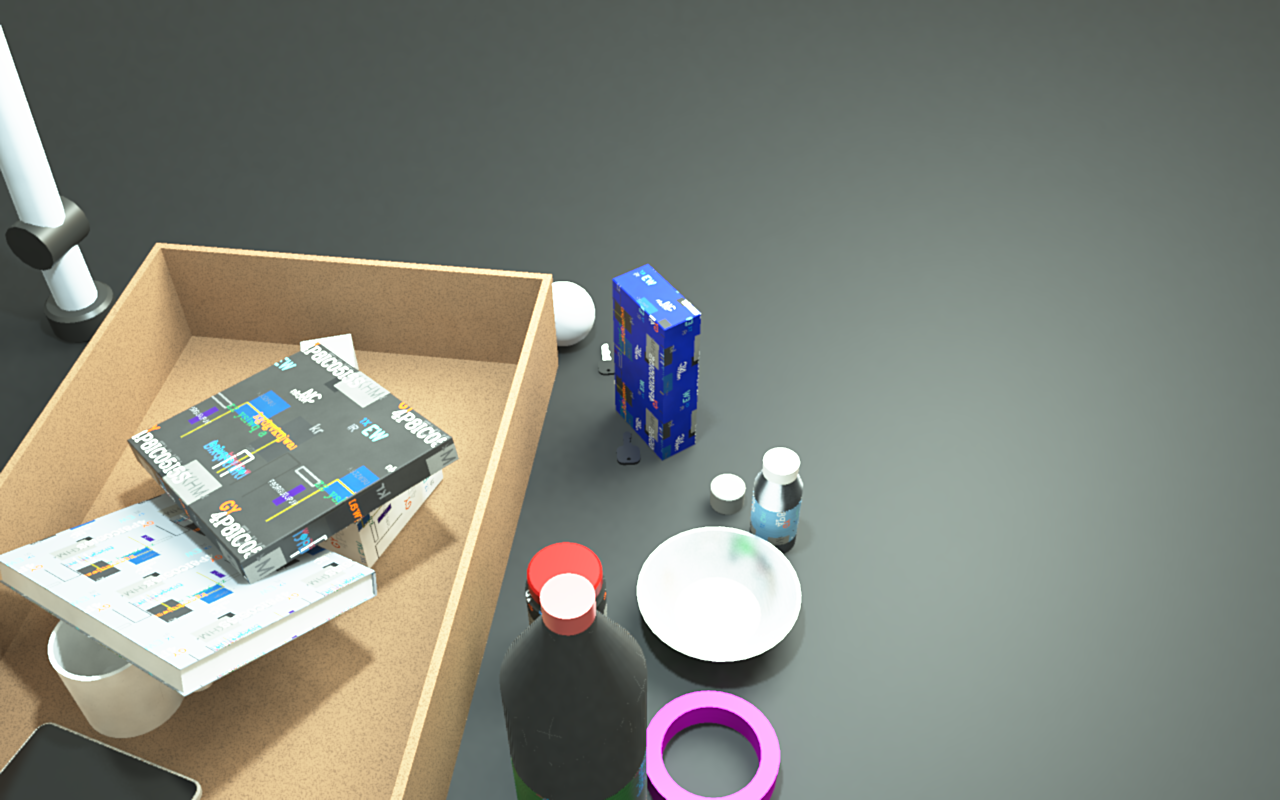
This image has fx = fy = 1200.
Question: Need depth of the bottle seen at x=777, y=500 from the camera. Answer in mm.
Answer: 1014 mm

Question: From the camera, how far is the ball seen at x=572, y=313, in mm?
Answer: 1216 mm

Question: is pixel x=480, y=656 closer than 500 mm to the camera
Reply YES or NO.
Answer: NO

